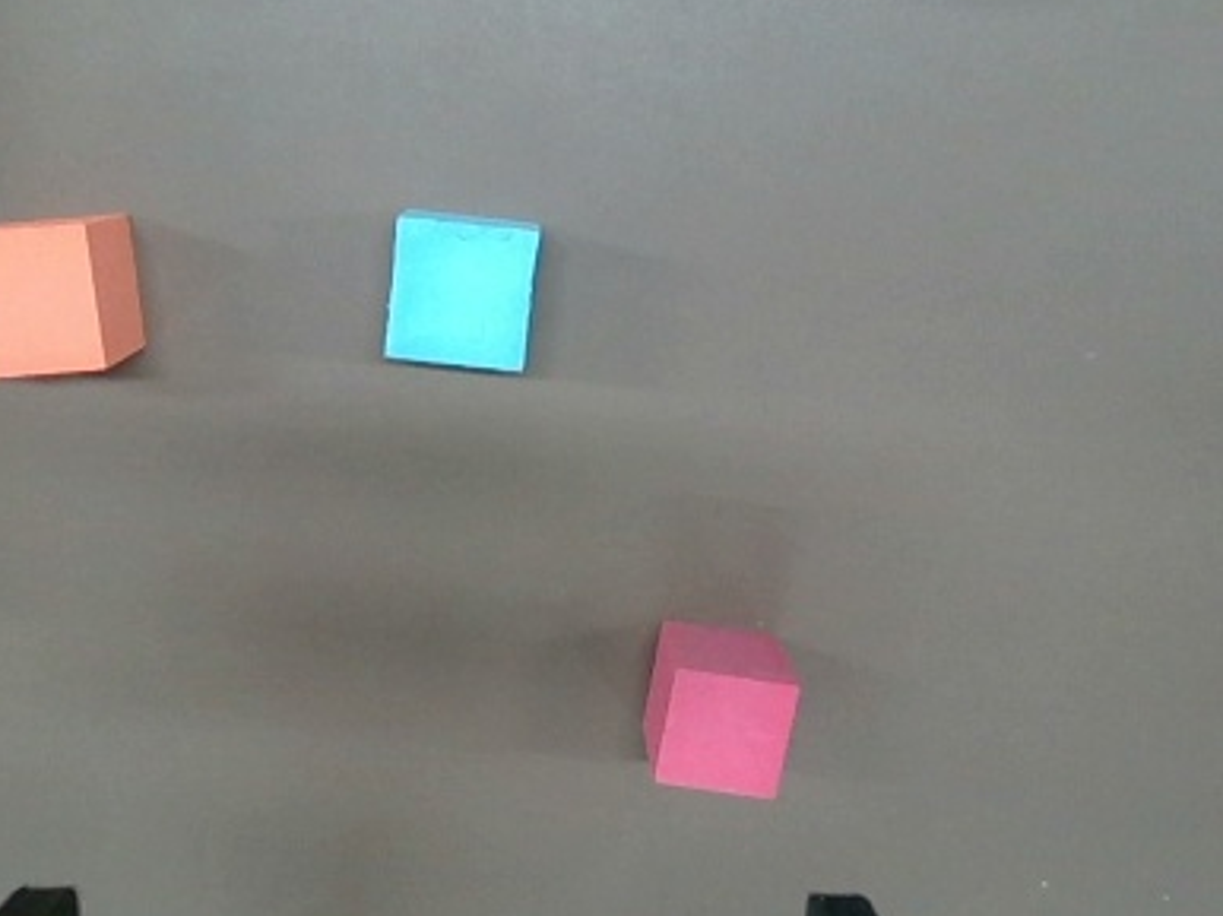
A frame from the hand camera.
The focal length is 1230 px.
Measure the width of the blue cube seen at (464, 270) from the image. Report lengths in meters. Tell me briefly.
In reality, the blue cube seen at (464, 270) is 0.057 m wide.
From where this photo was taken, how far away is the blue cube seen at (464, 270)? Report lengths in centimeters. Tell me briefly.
The distance from the camera to the blue cube seen at (464, 270) is 51.5 cm.
